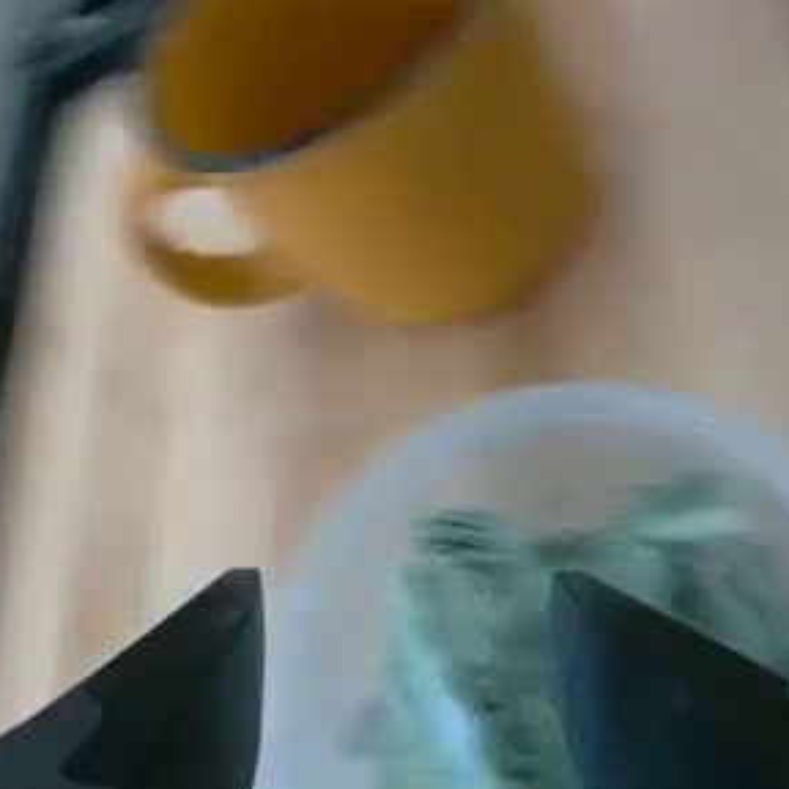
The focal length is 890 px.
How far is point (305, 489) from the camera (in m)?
0.280
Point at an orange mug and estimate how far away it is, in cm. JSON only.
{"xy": [360, 102], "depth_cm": 19.2}
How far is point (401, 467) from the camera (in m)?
0.161
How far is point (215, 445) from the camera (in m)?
0.307
